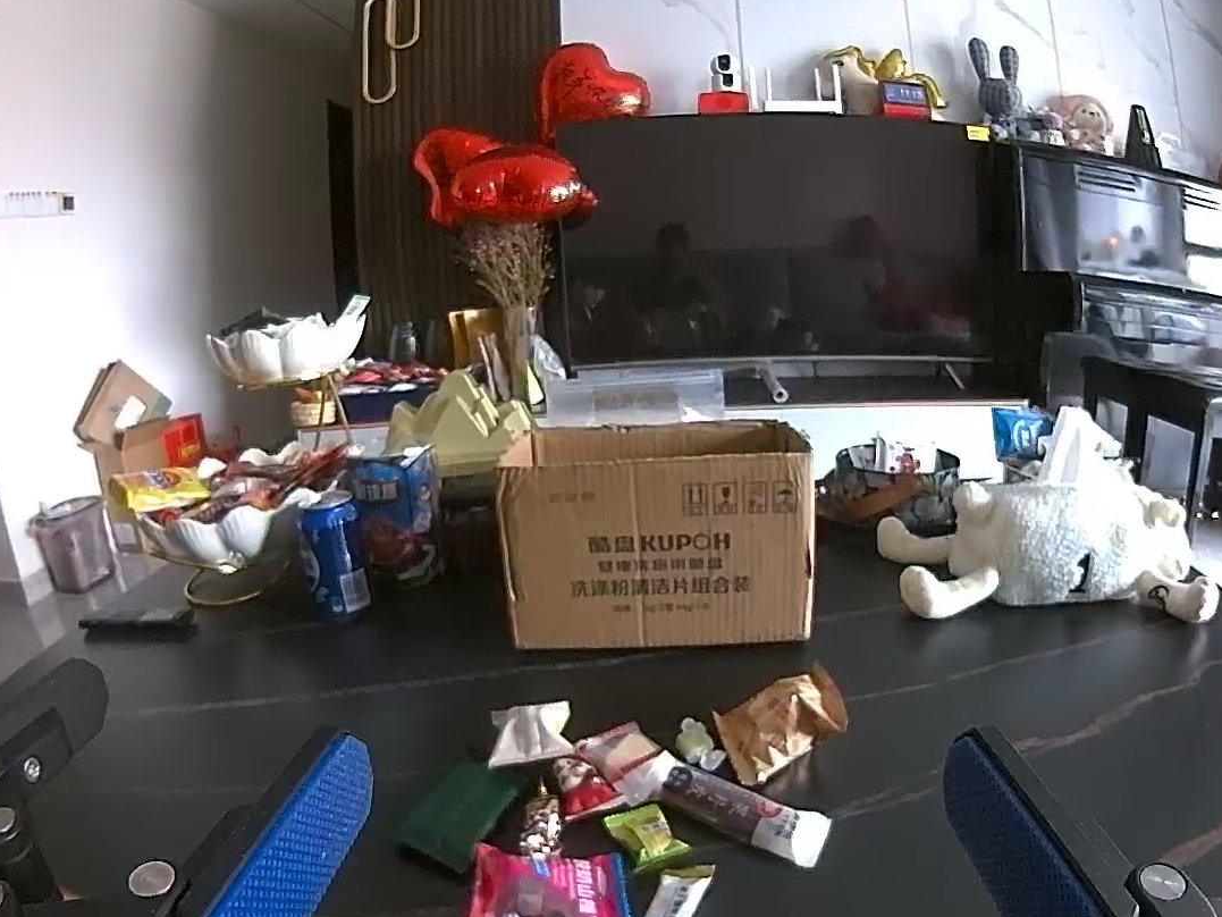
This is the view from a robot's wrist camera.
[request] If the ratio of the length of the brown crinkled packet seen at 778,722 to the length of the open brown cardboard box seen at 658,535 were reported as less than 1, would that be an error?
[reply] no
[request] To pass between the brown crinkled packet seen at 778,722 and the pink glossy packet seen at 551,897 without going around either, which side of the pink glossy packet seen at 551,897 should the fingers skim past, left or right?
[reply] right
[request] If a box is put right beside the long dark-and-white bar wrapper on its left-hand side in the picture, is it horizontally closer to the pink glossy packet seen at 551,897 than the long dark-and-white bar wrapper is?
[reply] yes
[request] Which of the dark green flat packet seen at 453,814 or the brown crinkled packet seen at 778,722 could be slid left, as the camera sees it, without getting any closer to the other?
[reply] the dark green flat packet
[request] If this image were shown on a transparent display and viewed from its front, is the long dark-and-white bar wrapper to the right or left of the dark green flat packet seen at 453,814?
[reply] right
